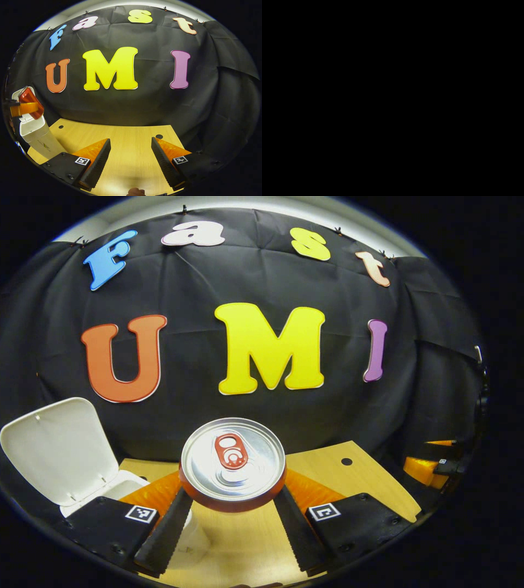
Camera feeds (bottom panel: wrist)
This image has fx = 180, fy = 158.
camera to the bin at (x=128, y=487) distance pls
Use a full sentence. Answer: Relative to the camera, the bin at (x=128, y=487) sits at a depth of 0.188 meters.
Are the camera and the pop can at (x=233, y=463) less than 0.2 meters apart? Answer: yes
